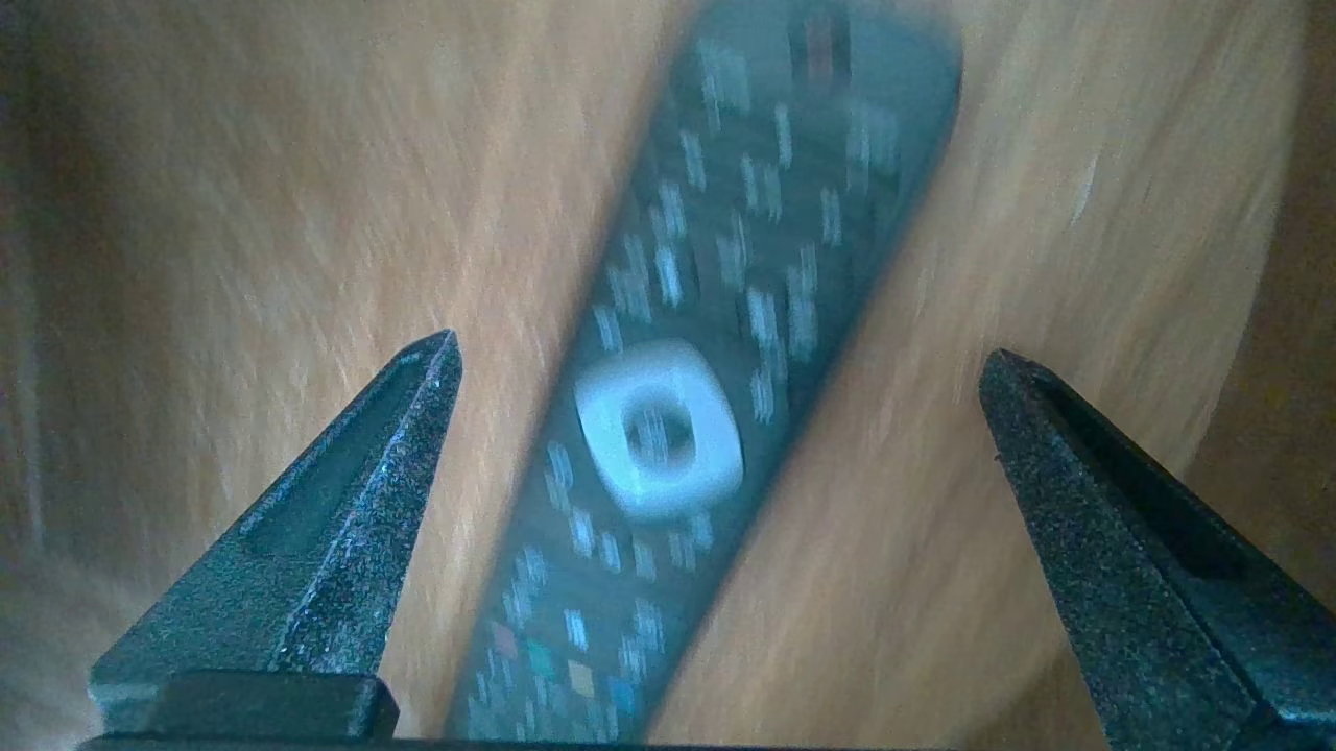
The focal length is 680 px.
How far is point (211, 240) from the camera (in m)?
0.165
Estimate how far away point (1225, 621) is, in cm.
6.7
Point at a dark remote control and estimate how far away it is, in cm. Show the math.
Pixel: (678, 418)
Edges: (574, 335), (800, 428)
Apparent size = sqrt((800 - 574)^2 + (428 - 335)^2) = 244 px
Real size: about 4.7 cm
Distance = focal length * real size / apparent size = 680 * 4.7 / 244 = 13.1 cm
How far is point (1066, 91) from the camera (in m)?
0.118
